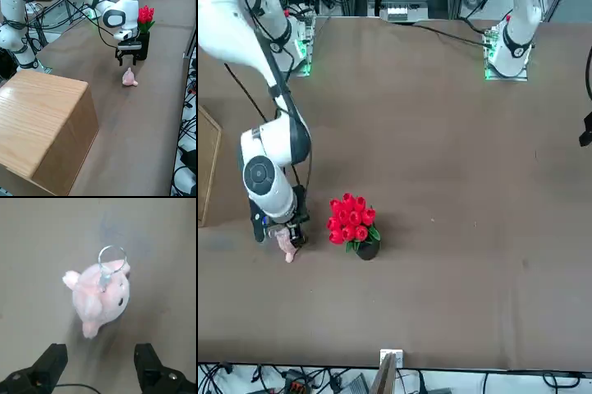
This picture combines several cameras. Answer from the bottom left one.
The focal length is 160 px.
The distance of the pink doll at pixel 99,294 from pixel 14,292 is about 16 centimeters.
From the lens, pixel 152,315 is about 25 centimeters away.
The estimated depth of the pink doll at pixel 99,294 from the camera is 17 centimeters.
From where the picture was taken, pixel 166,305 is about 25 centimeters away.
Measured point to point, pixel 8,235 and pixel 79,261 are 12 centimeters apart.
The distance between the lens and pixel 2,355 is 26 centimeters.
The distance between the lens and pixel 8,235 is 26 centimeters.
